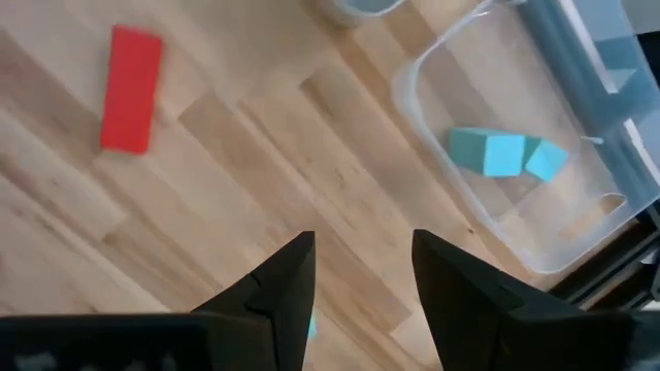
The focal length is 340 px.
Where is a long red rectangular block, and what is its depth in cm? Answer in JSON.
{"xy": [136, 53], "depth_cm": 24.4}
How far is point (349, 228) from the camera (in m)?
0.314
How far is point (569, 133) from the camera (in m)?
0.318
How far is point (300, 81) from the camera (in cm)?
27.7
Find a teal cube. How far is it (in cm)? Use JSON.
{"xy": [487, 150], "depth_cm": 24.3}
